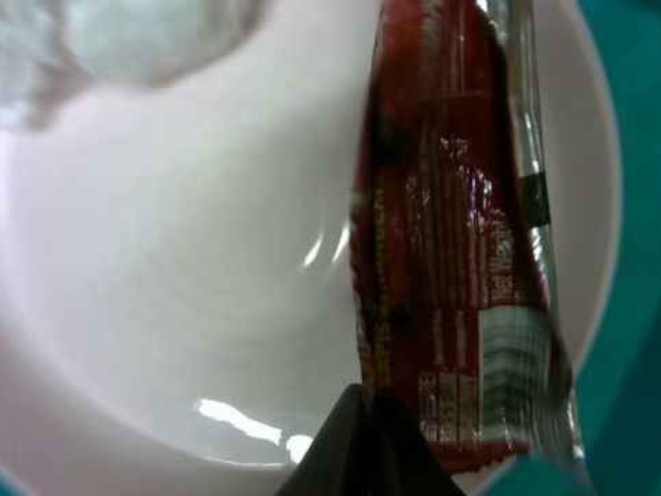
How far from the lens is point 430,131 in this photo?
0.100 metres

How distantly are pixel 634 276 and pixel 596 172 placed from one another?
0.030 m

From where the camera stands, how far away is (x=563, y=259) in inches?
4.41

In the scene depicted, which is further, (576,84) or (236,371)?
(236,371)

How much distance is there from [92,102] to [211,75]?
0.034 metres

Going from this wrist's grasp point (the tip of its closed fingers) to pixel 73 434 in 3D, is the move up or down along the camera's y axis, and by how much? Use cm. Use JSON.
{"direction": "down", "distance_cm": 2.0}

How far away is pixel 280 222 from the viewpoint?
0.398 ft

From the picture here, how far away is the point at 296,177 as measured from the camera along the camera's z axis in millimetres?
119

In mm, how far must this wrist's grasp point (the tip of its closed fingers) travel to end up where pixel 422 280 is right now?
31

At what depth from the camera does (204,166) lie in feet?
0.401

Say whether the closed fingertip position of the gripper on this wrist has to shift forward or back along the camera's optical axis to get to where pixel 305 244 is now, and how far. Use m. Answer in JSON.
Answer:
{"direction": "forward", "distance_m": 0.026}

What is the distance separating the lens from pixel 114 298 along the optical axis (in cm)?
13.3

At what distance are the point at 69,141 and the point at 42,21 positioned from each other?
2.9 centimetres

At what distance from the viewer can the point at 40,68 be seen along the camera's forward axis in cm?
12.1

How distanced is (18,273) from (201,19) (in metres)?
0.088

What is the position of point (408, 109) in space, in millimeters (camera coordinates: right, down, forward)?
(18, -32, 101)

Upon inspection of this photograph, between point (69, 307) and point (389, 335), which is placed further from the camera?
point (69, 307)

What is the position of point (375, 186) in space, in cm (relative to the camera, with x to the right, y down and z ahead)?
(1.1, -1.4, 10.4)

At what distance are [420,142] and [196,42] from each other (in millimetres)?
63

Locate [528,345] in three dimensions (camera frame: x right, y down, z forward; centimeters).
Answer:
(4.7, 2.3, 10.3)

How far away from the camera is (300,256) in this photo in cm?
12.2

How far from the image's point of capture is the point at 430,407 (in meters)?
0.106

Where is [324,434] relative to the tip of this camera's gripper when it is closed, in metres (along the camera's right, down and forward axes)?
(-0.009, -0.005, -0.023)

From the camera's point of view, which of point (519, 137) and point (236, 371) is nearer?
point (519, 137)
